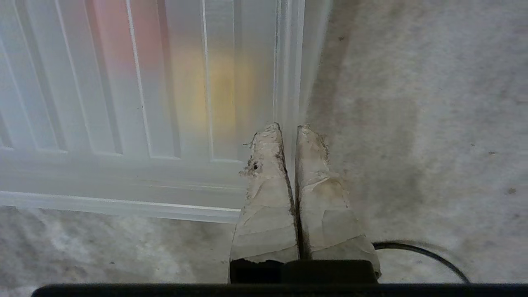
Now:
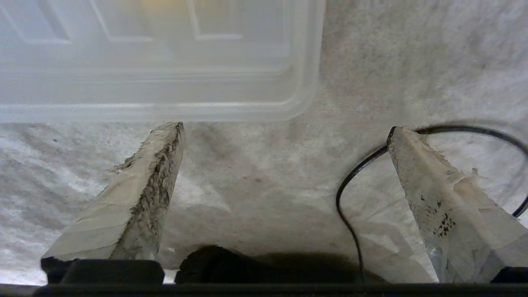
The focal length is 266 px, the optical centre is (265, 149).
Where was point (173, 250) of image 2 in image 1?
out of view
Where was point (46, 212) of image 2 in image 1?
[12, 264]
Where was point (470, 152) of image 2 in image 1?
[421, 270]
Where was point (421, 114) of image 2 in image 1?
[378, 230]
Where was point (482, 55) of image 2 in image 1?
[418, 193]
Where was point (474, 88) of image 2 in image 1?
[416, 216]
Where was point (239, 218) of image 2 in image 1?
out of view
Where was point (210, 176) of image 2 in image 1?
[193, 254]
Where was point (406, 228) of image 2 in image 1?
out of view
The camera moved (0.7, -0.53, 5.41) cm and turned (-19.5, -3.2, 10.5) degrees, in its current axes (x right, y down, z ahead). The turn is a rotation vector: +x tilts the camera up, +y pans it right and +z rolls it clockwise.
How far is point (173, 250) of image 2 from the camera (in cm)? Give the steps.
In image 1: out of view, so can't triangulate
Estimated depth ≈ 48.4 cm
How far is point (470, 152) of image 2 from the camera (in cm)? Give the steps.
In image 1: (421, 270)
Lens distortion: small
Corrected for the turn = (421, 270) rotated by (19.5, 3.2, -10.5) degrees = (440, 145)
Shift in x = 440 - 470 = -30 px
Pixels from centre = 440 - 265 = 175 px
Depth = (focal length · move right - pixels from centre · move ahead) / shift = (266 · 0.7 - 175 · 5.41) / (-30) = (186.2 - 946.75) / (-30) = -760.55 / (-30) = 25.4 cm
